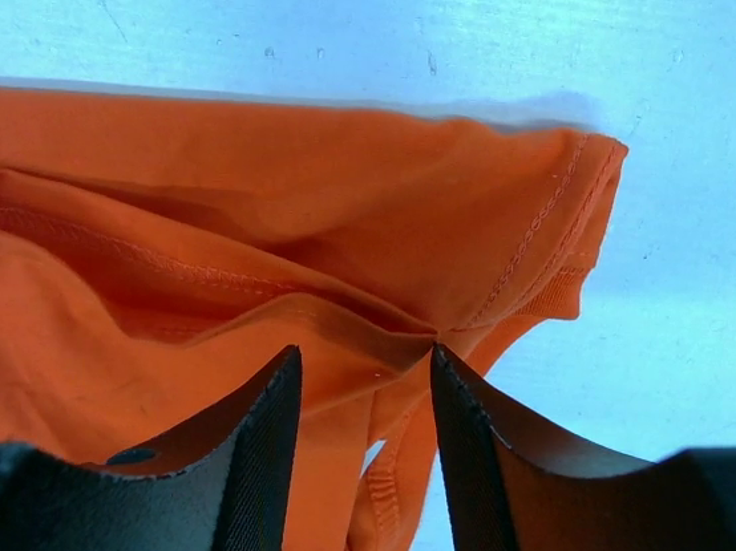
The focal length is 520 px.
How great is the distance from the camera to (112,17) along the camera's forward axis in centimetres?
13.5

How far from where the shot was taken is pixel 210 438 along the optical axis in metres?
0.083

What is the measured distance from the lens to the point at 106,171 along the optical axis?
153 mm

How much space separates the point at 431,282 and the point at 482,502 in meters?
0.090

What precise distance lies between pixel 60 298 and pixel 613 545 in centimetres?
17.5

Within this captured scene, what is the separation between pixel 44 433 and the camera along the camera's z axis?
0.197 m

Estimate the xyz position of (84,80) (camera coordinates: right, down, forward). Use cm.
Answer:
(-7.7, -5.3, 14.2)

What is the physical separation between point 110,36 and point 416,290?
4.35 inches

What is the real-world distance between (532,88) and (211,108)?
88 millimetres

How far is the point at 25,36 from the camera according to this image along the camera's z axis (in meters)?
0.137

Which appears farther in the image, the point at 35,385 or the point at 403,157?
the point at 35,385

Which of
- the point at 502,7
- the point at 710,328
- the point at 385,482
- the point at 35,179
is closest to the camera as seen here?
the point at 502,7

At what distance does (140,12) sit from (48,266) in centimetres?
8.3

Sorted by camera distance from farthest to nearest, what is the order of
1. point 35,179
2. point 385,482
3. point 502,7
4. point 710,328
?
1. point 385,482
2. point 710,328
3. point 35,179
4. point 502,7

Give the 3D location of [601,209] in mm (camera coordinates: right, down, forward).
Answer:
(69, -20, 154)

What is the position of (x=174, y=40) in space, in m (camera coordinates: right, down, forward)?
(-0.051, -0.062, 0.137)

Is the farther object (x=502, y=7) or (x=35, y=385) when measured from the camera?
(x=35, y=385)

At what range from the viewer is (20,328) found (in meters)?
0.176

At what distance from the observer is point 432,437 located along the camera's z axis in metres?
0.205

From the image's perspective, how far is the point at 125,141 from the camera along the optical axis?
0.150 meters

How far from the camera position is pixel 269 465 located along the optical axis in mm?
95

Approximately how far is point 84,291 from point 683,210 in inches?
7.52
